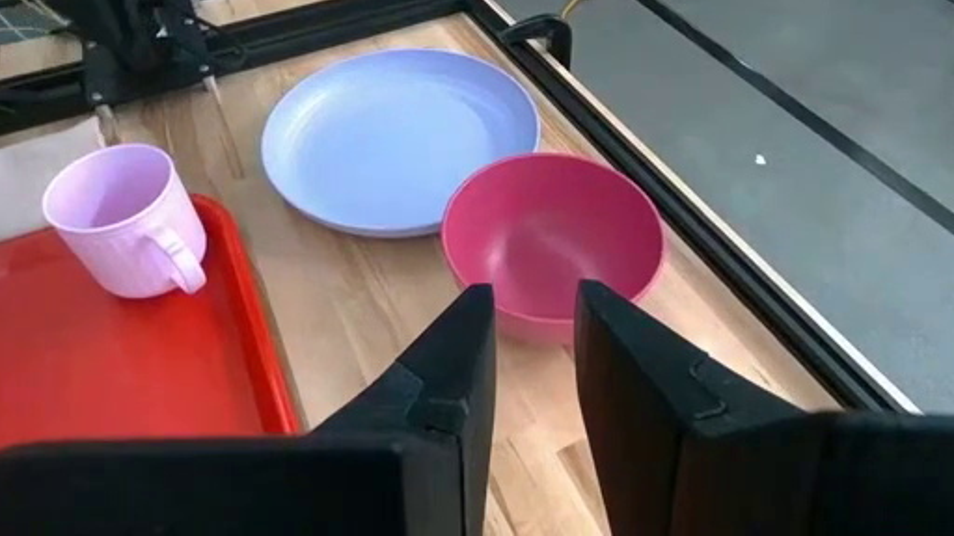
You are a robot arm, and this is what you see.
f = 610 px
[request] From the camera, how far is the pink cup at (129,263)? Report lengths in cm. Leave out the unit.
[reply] 41.4
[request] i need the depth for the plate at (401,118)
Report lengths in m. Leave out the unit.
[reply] 0.611
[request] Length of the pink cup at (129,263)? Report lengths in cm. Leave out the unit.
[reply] 11.5
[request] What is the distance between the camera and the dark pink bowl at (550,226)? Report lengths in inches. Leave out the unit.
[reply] 18.5
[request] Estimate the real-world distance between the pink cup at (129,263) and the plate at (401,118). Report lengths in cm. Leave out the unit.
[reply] 28.6
